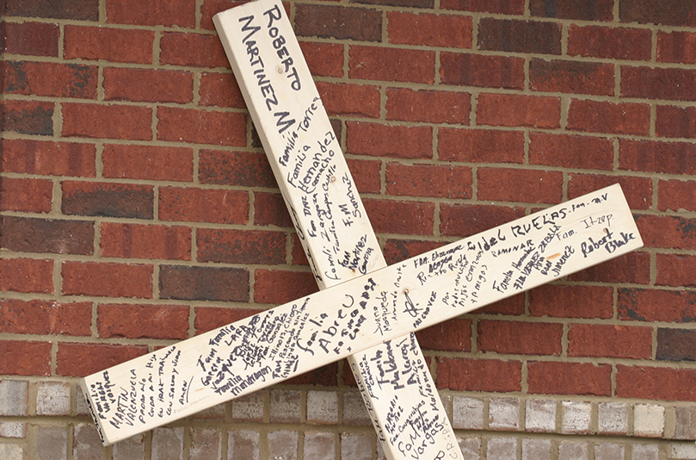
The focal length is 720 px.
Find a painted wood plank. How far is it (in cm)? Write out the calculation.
Pixel: (361, 313)
Opposite edges: (95, 413), (632, 219)
Apparent size = √((632 - 95)² + (413 - 219)²) = 571 px
Real size ≈ 114.2 cm
Depth = focal length · real size / apparent size = 720 · 114.2 / 571 = 144.0 cm
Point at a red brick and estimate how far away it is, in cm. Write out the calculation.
Pixel: (51, 79)
Opposite edges: (4, 76), (95, 82)
Apparent size = √((95 - 4)² + (82 - 76)²) = 91 px
Real size ≈ 19.7 cm
Depth = focal length · real size / apparent size = 720 · 19.7 / 91 = 155.9 cm
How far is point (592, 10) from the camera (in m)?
1.630
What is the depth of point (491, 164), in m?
1.607
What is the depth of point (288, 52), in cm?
146.7
